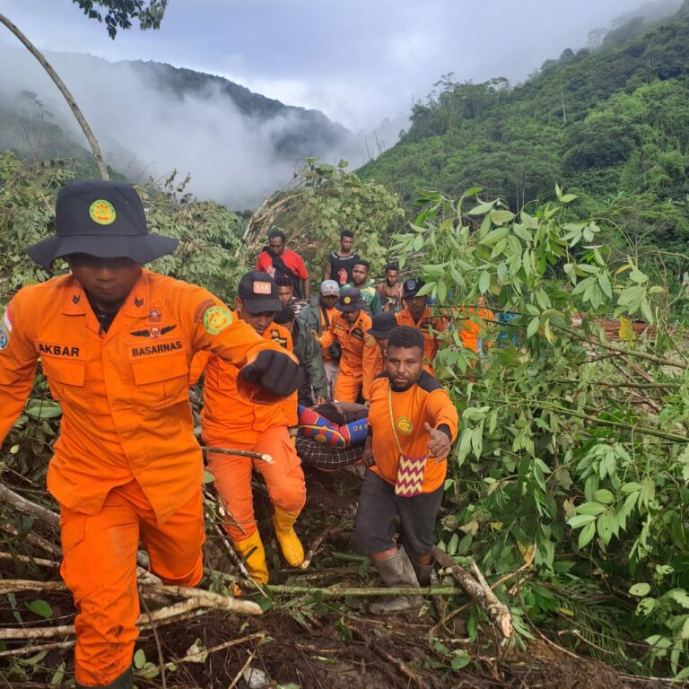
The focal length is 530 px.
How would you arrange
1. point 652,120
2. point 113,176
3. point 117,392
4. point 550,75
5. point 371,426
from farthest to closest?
point 550,75, point 652,120, point 113,176, point 371,426, point 117,392

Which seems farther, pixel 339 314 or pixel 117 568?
pixel 339 314

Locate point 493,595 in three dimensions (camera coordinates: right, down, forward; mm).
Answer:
(735, 1233, 2629)

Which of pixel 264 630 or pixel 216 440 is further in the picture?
pixel 216 440

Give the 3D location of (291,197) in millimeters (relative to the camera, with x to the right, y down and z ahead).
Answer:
(-1000, -2747, 10008)

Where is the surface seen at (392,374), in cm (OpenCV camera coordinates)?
(27, 17, 305)

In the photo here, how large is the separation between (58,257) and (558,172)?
35.2 metres

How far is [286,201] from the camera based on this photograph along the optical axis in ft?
33.3

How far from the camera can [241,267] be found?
7.42 m

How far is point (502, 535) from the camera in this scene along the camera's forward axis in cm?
305

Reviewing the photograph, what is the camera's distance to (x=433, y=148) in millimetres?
42406

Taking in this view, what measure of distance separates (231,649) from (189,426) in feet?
3.10

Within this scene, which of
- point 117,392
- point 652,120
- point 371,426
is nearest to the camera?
point 117,392

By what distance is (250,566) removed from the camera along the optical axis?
10.2ft

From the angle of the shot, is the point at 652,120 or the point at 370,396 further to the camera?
the point at 652,120

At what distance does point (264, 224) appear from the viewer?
10.0 meters

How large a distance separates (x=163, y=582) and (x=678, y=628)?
7.54 ft

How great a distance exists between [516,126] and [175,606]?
1824 inches

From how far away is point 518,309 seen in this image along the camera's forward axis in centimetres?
325

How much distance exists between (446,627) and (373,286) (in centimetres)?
575

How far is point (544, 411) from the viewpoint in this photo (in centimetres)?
318

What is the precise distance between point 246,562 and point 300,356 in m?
2.54

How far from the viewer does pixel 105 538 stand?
1.94 meters
